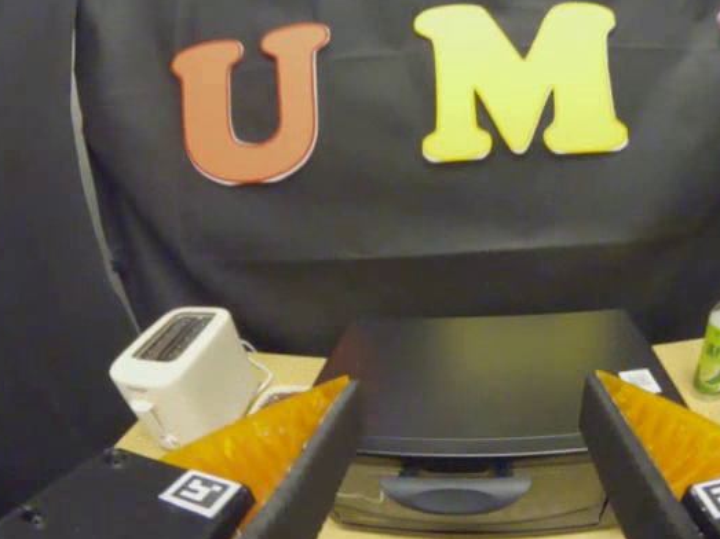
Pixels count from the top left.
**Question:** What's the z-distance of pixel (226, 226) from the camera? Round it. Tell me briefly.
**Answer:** Estimated at 80 centimetres.

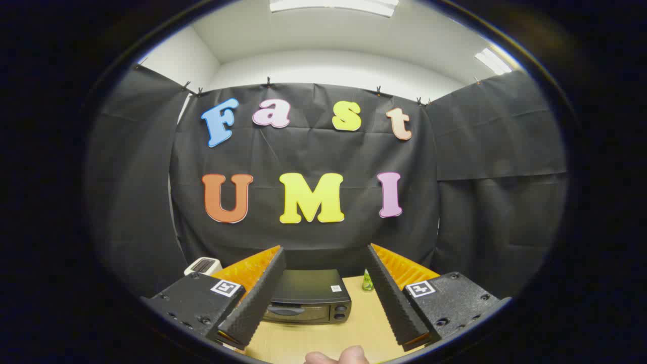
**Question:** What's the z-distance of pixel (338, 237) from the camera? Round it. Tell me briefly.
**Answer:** Estimated at 86 centimetres.

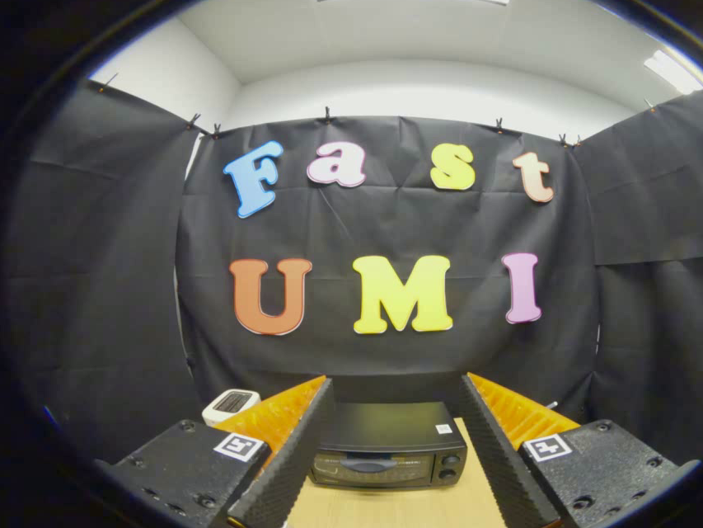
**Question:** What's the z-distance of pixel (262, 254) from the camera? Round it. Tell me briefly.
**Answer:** Estimated at 95 centimetres.

